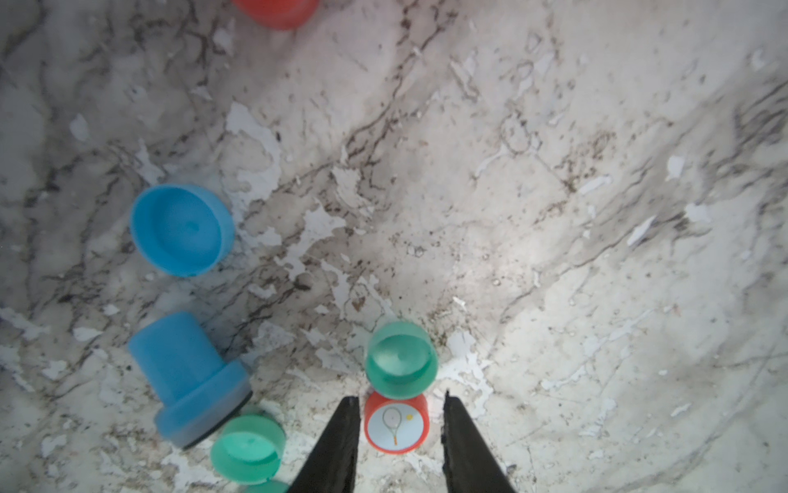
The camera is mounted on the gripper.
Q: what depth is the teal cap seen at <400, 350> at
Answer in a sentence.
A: Measured from the camera, the teal cap seen at <400, 350> is 10.2 centimetres away.
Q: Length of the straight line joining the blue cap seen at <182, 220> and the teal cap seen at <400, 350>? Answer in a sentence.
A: The distance from the blue cap seen at <182, 220> to the teal cap seen at <400, 350> is 8.3 centimetres.
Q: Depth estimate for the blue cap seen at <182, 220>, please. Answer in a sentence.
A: Looking through the camera, the blue cap seen at <182, 220> is about 8.8 centimetres away.
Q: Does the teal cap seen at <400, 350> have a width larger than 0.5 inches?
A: Yes
